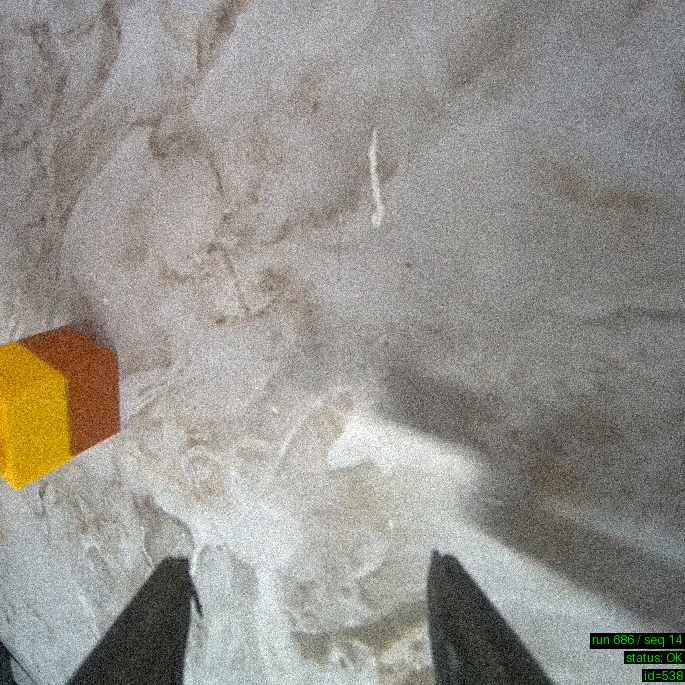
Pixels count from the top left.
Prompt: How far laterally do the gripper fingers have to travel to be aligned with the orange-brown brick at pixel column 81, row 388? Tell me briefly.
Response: About 0.079m to the left.

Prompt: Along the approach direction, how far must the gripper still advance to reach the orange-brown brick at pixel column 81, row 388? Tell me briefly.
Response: 0.070m in the pointing direction.

